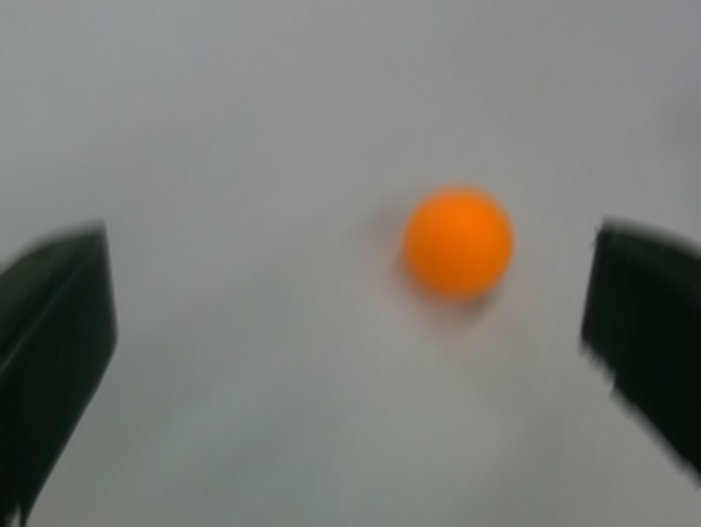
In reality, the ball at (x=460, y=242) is 3.8 cm wide.
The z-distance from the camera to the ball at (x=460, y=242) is 19.6 cm.
